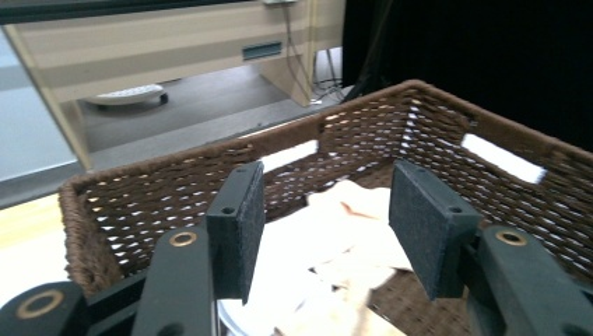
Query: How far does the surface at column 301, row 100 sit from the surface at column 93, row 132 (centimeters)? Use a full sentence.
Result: The estimated distance from the surface at column 301, row 100 to the surface at column 93, row 132 is 116.1 cm.
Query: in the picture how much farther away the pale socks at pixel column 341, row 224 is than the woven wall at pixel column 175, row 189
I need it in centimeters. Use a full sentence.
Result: Subtracting the depth of the woven wall at pixel column 175, row 189 from that of the pale socks at pixel column 341, row 224 gives 5.4 cm.
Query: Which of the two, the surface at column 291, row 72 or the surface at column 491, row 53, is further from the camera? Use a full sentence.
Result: Comparing the surface at column 291, row 72 with the surface at column 491, row 53, the object at greater depth is the surface at column 291, row 72.
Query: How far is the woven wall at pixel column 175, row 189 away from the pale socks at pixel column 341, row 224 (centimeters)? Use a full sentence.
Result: The estimated distance from the pale socks at pixel column 341, row 224 to the woven wall at pixel column 175, row 189 is 17.1 cm.
